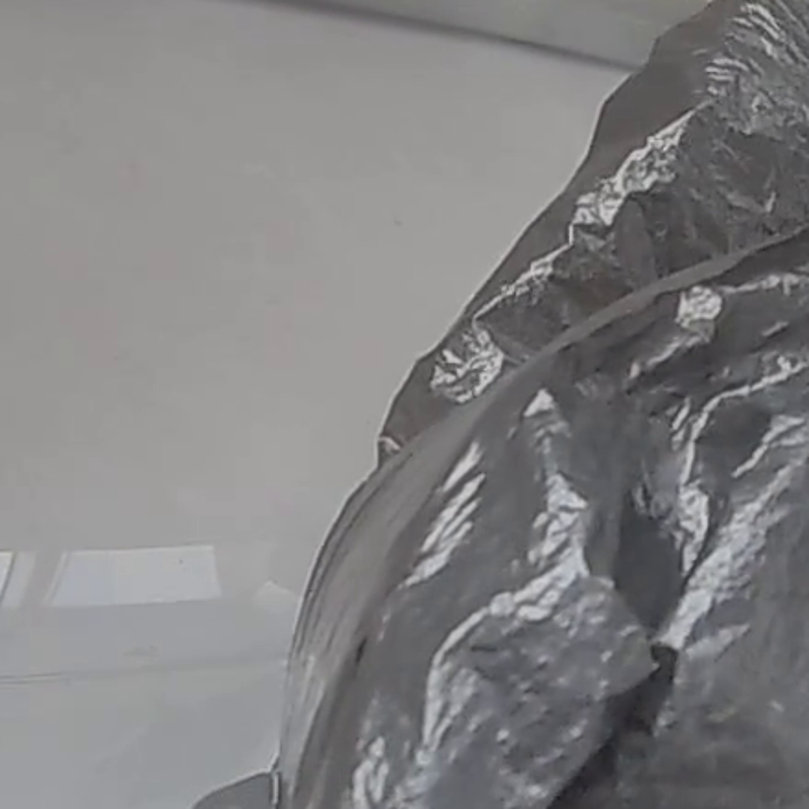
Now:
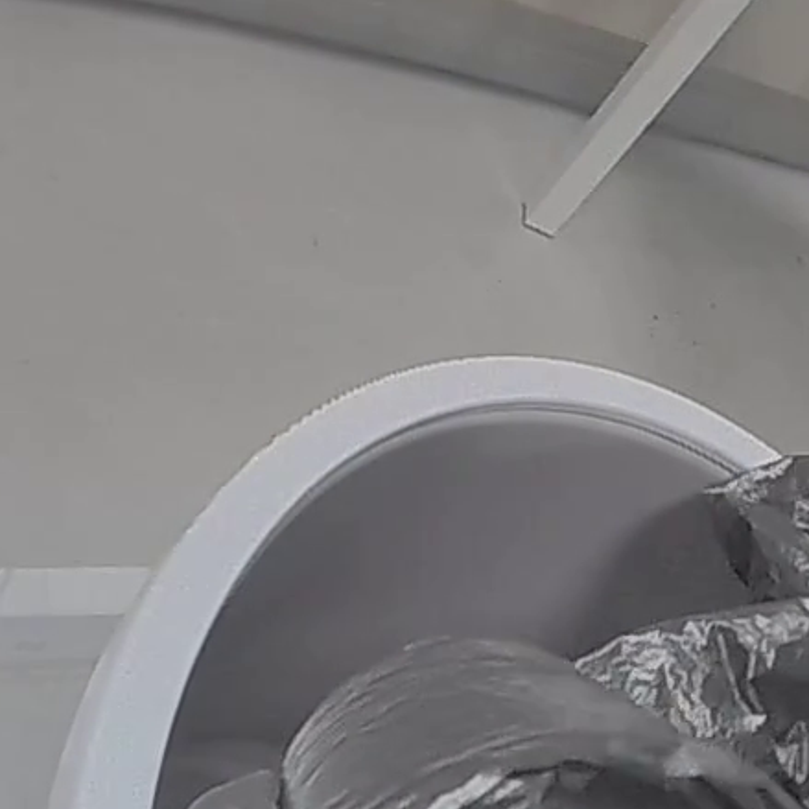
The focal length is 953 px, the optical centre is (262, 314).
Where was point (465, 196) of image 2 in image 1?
[545, 168]
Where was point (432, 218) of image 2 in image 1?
[514, 192]
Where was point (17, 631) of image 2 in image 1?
[125, 636]
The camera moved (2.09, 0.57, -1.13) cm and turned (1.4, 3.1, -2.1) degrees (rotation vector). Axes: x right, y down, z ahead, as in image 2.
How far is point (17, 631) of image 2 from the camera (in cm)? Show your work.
Same point in image 1: (125, 636)
Lens distortion: too large to triangulate
Depth by eye ≈ 37.2 cm
